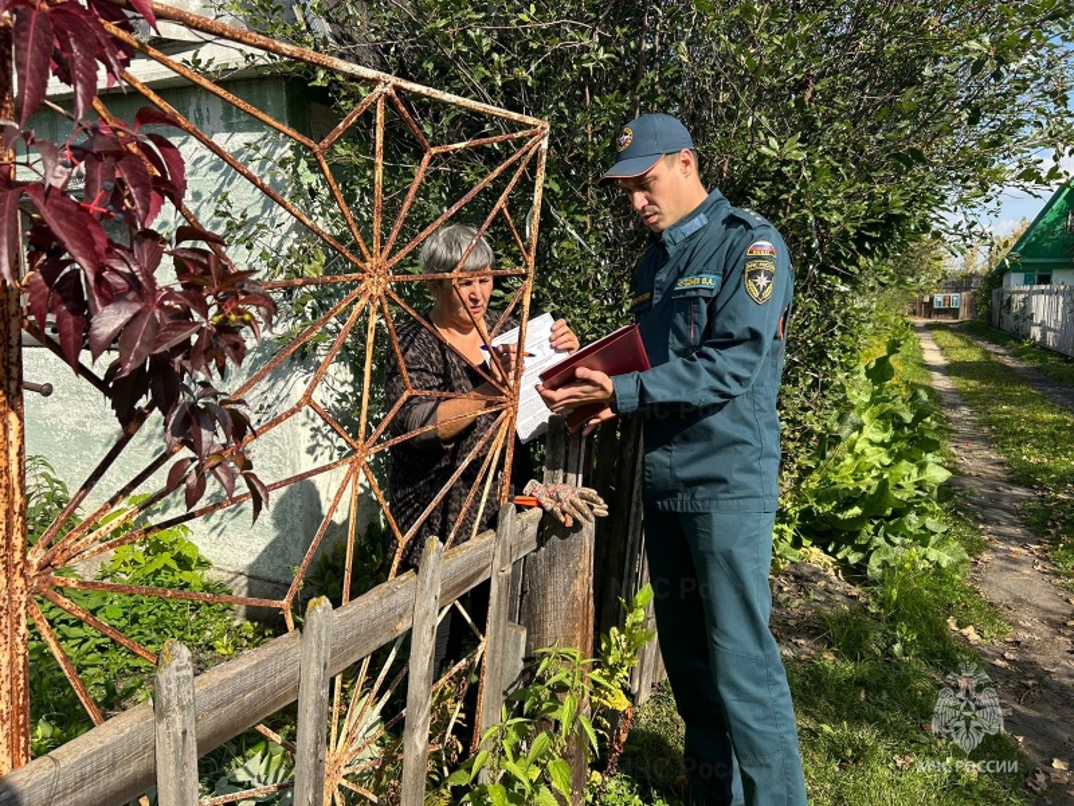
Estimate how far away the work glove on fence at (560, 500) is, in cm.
252.0
